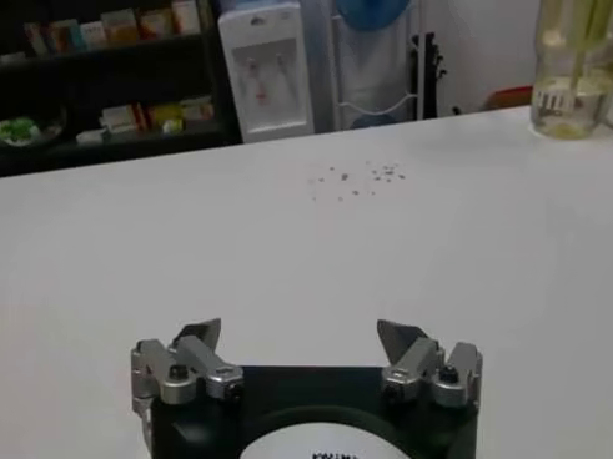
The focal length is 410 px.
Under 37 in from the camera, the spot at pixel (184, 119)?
no
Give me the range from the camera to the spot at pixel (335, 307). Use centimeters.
34.0 cm
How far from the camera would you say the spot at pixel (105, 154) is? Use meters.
1.942 m
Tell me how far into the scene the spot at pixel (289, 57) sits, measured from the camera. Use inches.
59.9 in
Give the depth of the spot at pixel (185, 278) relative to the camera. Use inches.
15.5 in
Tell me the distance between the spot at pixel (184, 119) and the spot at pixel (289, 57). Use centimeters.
61.2 cm
